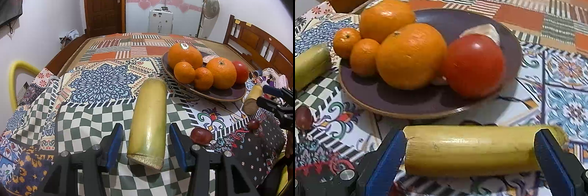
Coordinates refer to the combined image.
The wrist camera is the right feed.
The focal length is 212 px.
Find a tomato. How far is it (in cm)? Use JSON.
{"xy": [474, 65], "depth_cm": 14.6}
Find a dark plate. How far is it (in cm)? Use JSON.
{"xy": [407, 103], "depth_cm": 17.2}
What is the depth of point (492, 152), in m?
0.123
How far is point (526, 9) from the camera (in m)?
0.818
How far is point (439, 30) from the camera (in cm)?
27.1
